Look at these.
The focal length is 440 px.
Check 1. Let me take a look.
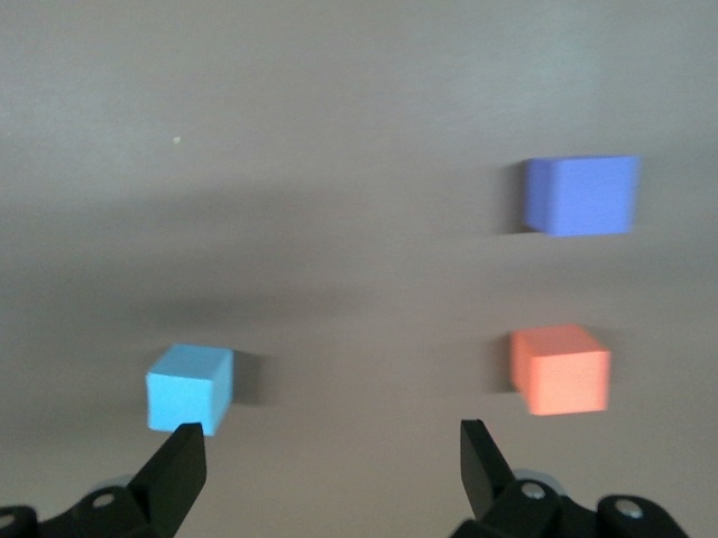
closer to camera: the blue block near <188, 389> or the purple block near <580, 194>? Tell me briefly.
the purple block
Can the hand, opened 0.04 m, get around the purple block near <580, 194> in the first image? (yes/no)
no
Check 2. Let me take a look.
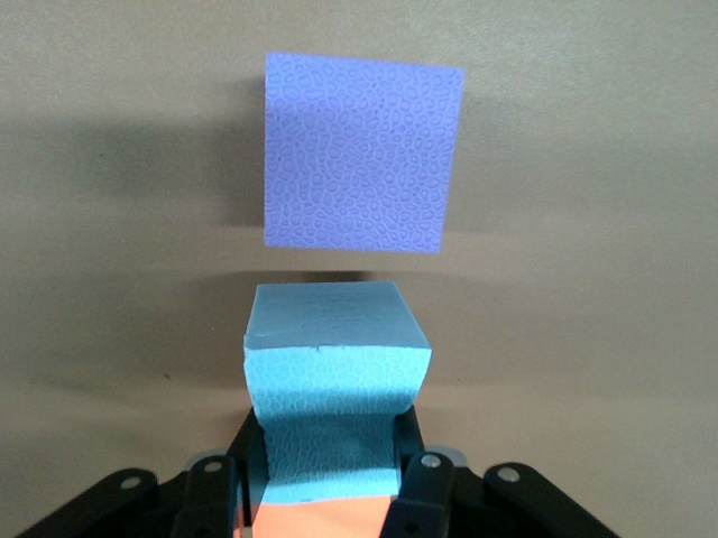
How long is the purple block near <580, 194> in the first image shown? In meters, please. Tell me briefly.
Approximately 0.090 m.
